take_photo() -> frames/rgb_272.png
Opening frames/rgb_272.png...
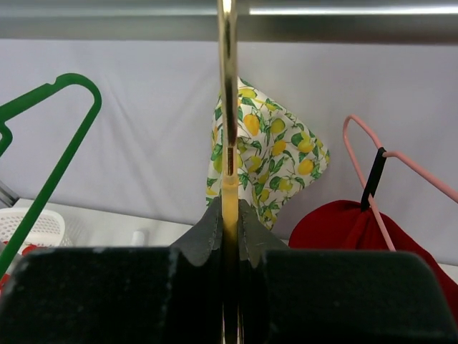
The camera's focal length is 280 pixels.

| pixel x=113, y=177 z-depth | 56.4 cm |
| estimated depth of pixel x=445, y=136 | 31.1 cm |
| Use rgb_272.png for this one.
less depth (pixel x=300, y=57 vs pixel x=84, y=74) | pixel x=300, y=57 |
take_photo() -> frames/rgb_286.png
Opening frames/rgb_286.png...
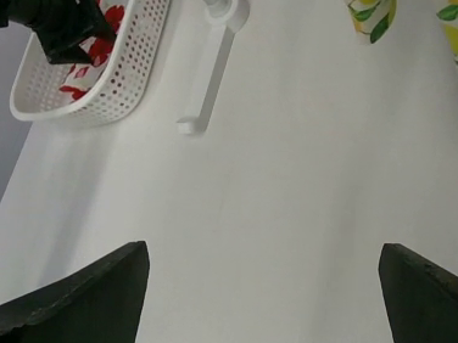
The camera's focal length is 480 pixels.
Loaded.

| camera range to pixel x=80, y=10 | 67.8 cm |
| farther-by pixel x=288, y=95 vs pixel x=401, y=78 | 7.0 cm |
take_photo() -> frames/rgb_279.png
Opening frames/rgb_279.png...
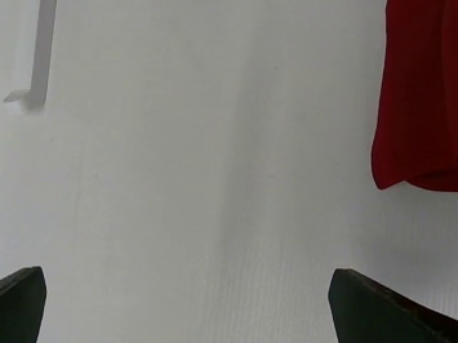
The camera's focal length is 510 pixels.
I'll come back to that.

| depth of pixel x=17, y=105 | 46.2 cm |
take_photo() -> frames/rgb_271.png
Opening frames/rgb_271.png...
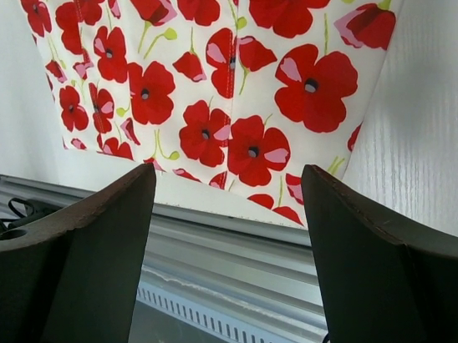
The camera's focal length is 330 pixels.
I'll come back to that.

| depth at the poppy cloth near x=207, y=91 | 29.6 cm |
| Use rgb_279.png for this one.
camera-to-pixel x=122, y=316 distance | 41.1 cm |
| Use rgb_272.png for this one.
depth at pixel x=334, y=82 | 29.4 cm |
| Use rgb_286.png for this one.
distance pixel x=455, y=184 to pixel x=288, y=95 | 20.0 cm |
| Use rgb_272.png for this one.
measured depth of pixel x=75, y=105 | 43.4 cm |
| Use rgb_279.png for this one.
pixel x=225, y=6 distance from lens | 38.3 cm |
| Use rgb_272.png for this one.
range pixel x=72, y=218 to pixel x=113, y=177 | 18.7 cm |
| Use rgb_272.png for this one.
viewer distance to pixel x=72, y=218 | 65.1 cm |
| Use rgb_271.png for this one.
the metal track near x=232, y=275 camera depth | 34.7 cm |
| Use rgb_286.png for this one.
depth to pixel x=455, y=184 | 38.8 cm |
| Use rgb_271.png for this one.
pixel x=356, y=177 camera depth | 25.0 cm |
